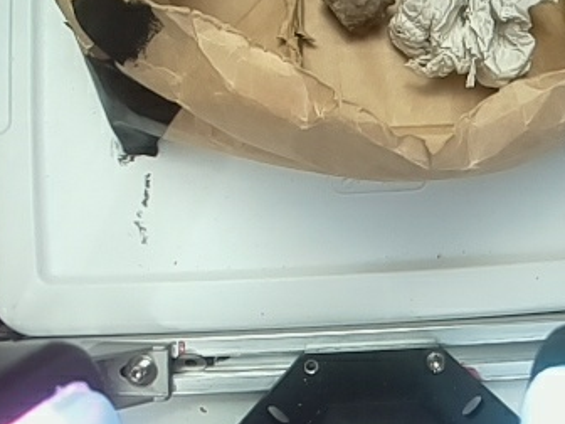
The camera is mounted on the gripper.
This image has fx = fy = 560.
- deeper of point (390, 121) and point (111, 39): point (390, 121)
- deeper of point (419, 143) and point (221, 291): point (221, 291)
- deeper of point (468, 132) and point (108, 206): point (108, 206)
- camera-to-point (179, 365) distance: 29cm
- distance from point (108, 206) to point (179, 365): 9cm
